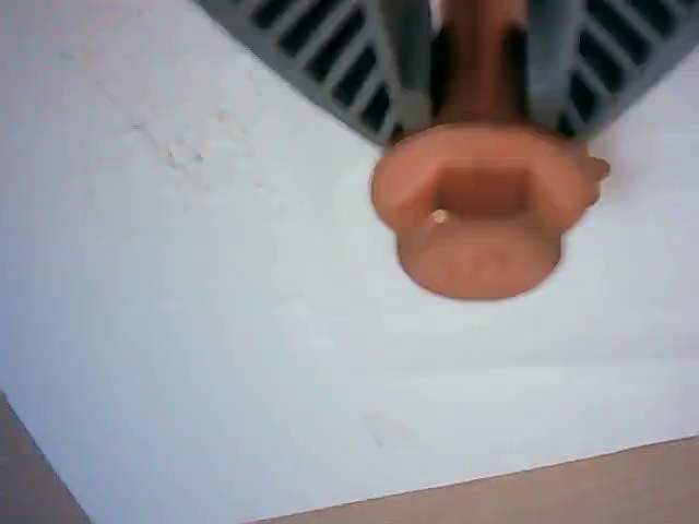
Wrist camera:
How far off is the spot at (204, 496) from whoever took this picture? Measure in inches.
Somewhere near 9.0 in.
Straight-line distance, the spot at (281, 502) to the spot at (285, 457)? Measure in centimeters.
About 2.0 cm, straight-line.
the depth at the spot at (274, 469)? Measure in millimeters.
Its depth is about 238 mm.
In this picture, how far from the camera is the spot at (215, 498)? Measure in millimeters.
The camera is 231 mm from the spot at (215, 498).
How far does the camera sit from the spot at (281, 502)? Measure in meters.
That's 0.235 m.
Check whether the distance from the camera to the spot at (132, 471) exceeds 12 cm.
Yes
